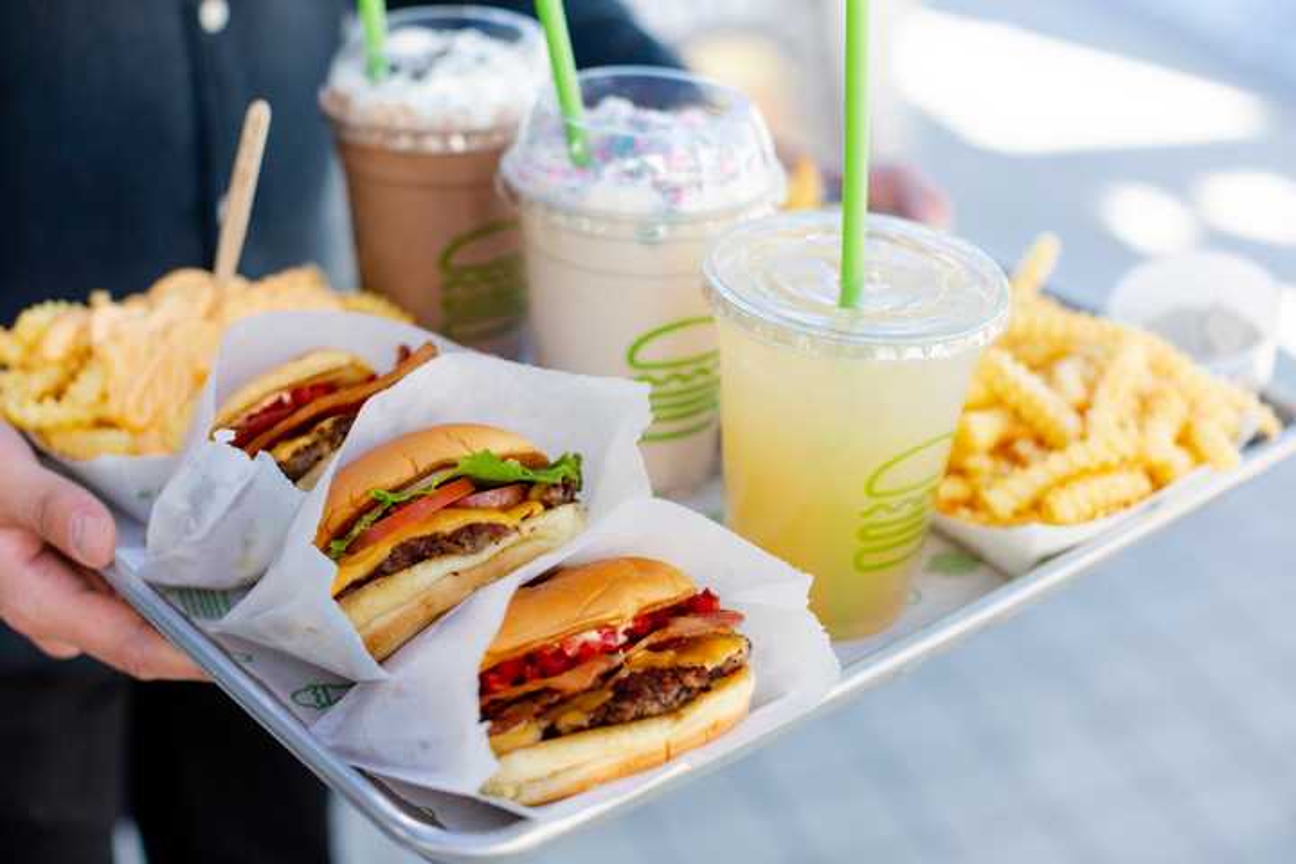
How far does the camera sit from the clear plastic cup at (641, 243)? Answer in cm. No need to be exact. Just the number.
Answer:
73
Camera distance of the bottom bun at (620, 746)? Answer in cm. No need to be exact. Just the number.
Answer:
60
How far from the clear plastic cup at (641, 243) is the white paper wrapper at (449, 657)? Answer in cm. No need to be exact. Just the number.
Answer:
19
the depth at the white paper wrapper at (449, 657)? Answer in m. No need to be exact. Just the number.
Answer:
0.61
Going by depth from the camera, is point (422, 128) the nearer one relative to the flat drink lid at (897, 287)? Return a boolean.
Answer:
false
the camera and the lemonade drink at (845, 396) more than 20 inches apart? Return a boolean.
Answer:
true
